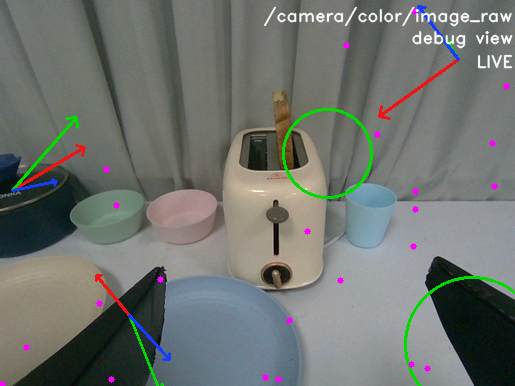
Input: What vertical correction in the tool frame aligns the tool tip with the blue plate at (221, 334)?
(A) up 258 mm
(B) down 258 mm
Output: B
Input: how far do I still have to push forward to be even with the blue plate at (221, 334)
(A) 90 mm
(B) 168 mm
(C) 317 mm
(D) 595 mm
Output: B
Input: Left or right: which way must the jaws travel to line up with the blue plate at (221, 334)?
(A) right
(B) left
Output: B
